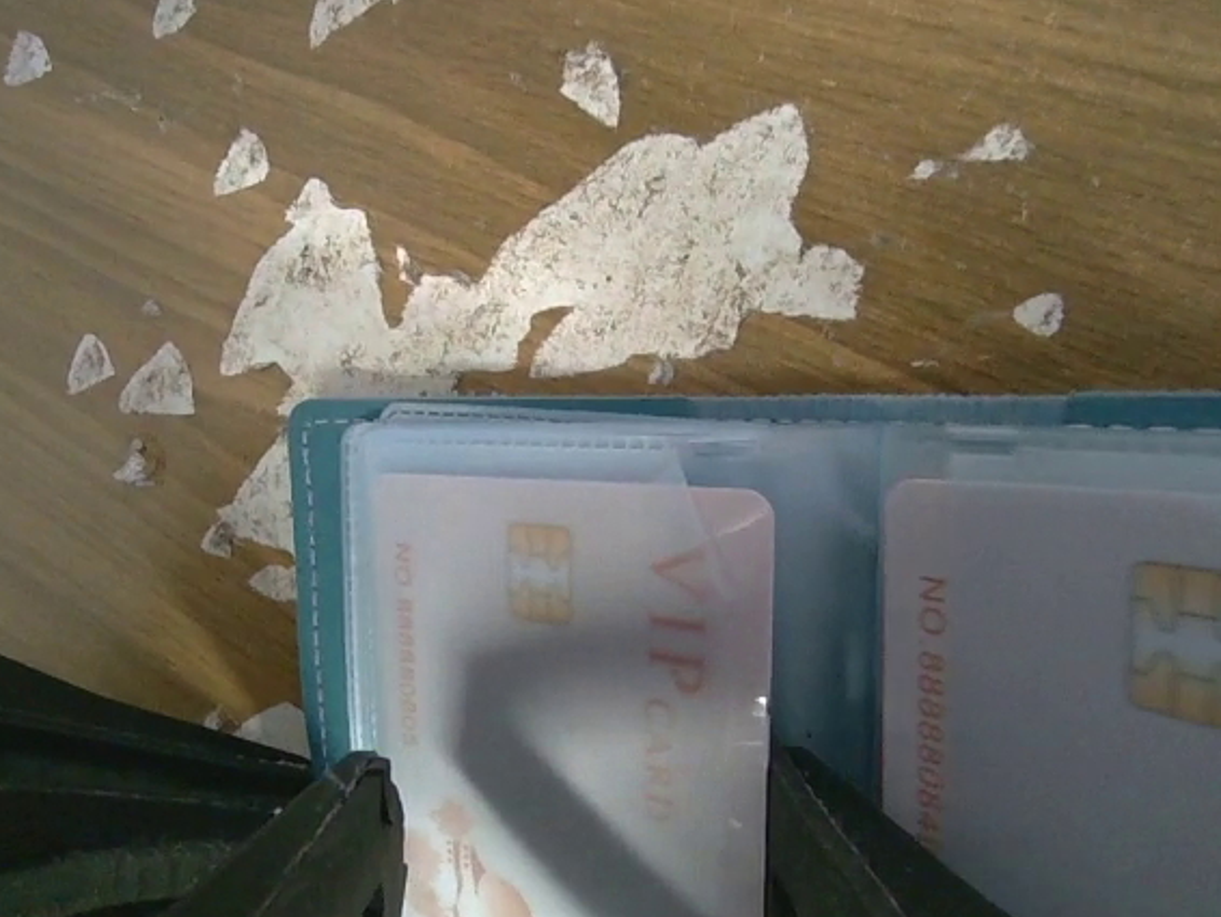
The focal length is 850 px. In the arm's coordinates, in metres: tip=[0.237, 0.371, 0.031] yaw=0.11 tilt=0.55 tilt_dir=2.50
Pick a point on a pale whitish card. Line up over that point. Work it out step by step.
Pale whitish card: pixel (572, 633)
Where the gripper would land: (580, 795)
Error right in the image ≈ -0.001 m
Error up in the image ≈ 0.019 m
Image right, in the arm's axes = (cos(yaw), sin(yaw)) = (cos(0.11), sin(0.11)) = (0.994, 0.110)
Image up, in the arm's axes = (-sin(yaw), cos(yaw)) = (-0.110, 0.994)
Move = error right × image right + error up × image up = -0.001 × (0.994, 0.110) + 0.019 × (-0.110, 0.994) = (-0.003, 0.019) m
Target = tip + move = (0.237, 0.371) + (-0.003, 0.019) = (0.234, 0.390) m
Distance to move = √((-0.003)² + 0.019²) = 0.019 m
Already lined up (within 0.02 m)? 0.019 < 0.02, so yes
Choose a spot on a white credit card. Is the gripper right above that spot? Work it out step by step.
White credit card: pixel (1071, 697)
Where the gripper would land: (580, 795)
Error right in the image ≈ 0.048 m
Error up in the image ≈ 0.018 m
Image right, in the arm's axes = (cos(yaw), sin(yaw)) = (cos(0.11), sin(0.11)) = (0.994, 0.110)
Image up, in the arm's axes = (-sin(yaw), cos(yaw)) = (-0.110, 0.994)
Move = error right × image right + error up × image up = 0.048 × (0.994, 0.110) + 0.018 × (-0.110, 0.994) = (0.046, 0.023) m
Target = tip + move = (0.237, 0.371) + (0.046, 0.023) = (0.283, 0.394) m
Distance to move = √(0.046² + 0.023²) = 0.051 m
Lined up (within 0.02 m)? 0.051 ≥ 0.02, so no
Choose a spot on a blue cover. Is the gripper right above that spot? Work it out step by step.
Blue cover: pixel (322, 419)
Where the gripper would land: (580, 795)
Error right in the image ≈ -0.039 m
Error up in the image ≈ 0.044 m
Image right, in the arm's axes = (cos(yaw), sin(yaw)) = (cos(0.11), sin(0.11)) = (0.994, 0.110)
Image up, in the arm's axes = (-sin(yaw), cos(yaw)) = (-0.110, 0.994)
Move = error right × image right + error up × image up = -0.039 × (0.994, 0.110) + 0.044 × (-0.110, 0.994) = (-0.044, 0.039) m
Target = tip + move = (0.237, 0.371) + (-0.044, 0.039) = (0.193, 0.410) m
Distance to move = √((-0.044)² + 0.039²) = 0.059 m
Lined up (within 0.02 m)? 0.059 ≥ 0.02, so no
